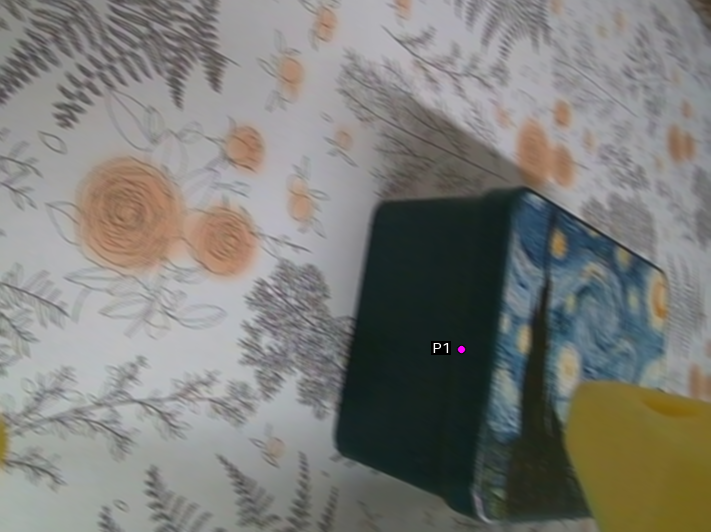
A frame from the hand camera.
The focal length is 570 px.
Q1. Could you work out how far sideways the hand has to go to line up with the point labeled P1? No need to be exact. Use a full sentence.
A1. I need to move sideways to line up with the point labeled P1, and the move is 7 cm right.

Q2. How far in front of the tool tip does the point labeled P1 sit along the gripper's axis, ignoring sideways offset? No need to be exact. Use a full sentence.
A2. The forward distance from the fingertips along the approach axis to the point labeled P1 is 10 cm.

